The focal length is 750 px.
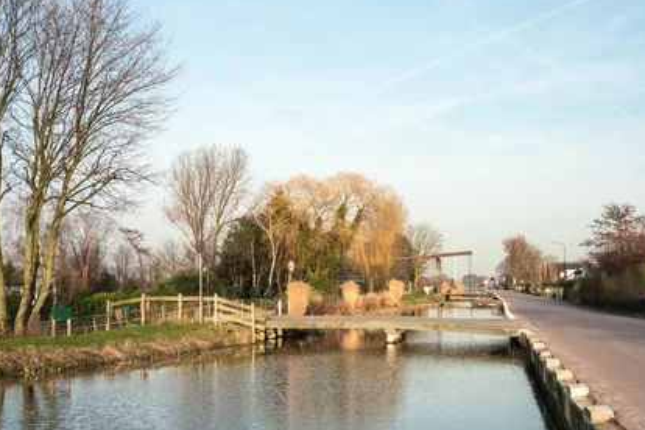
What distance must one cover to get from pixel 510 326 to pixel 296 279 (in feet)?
66.0

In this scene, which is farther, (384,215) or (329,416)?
(384,215)

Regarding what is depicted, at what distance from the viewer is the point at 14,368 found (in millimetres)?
18216

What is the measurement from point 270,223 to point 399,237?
11.1m

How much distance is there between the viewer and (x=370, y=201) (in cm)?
4551

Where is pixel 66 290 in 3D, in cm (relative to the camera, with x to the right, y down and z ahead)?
(-1367, 406, 4073)

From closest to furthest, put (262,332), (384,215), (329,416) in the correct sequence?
1. (329,416)
2. (262,332)
3. (384,215)

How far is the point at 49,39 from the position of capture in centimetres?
2223

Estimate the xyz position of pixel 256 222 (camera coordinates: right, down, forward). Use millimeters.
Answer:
(-3830, 425, 43905)

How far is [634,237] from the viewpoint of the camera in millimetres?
38465

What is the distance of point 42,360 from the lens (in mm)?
18840

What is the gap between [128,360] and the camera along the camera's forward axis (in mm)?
21350

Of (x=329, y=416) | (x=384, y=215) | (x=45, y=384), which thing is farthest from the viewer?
(x=384, y=215)

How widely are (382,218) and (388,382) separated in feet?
95.6

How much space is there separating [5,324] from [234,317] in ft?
31.2

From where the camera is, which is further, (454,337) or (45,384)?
(454,337)

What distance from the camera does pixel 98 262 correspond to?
54.0 m

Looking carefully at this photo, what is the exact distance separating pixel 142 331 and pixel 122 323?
9.68 ft

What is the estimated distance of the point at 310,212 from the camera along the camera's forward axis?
142ft

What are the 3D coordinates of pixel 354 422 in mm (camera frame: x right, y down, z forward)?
(534, 3476, 12422)

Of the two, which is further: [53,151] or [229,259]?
[229,259]

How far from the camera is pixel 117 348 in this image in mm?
21614

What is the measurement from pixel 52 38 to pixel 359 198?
25.4m
